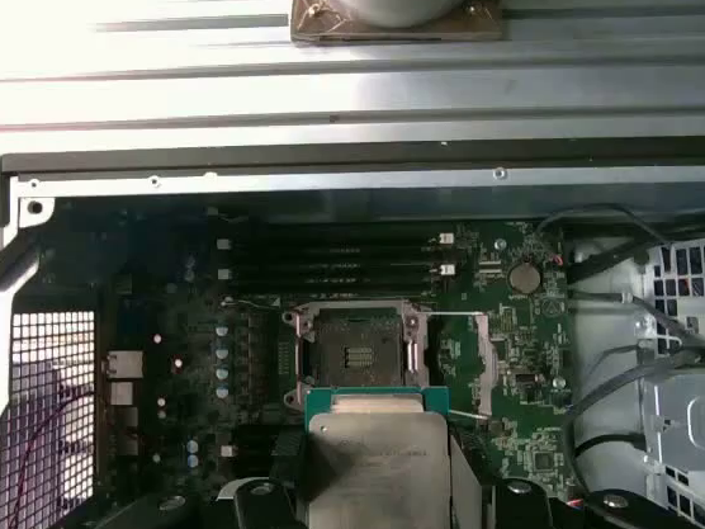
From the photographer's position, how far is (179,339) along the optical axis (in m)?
0.344

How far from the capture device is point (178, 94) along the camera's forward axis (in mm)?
385

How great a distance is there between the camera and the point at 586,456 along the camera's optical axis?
34.9 cm

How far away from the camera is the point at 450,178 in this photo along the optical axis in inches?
7.85

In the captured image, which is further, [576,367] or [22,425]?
[576,367]

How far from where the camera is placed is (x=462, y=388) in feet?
1.117

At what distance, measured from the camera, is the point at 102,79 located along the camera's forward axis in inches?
15.29

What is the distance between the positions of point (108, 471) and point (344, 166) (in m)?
0.252

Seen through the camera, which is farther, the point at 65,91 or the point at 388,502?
the point at 65,91

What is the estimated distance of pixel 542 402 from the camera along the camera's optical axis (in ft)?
1.113

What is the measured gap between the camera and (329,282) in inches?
13.57

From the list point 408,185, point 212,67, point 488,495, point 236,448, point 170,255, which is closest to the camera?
point 488,495

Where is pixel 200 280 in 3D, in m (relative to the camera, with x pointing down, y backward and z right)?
(0.011, -0.347, -0.105)

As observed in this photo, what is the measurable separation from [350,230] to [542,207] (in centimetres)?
12.4

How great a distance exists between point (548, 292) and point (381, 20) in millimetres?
228

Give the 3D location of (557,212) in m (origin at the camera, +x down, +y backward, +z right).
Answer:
(-0.033, -0.321, 0.130)

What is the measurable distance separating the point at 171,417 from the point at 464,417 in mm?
197

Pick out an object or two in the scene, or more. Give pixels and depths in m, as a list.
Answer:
- cover (486, 386): 0.340 m
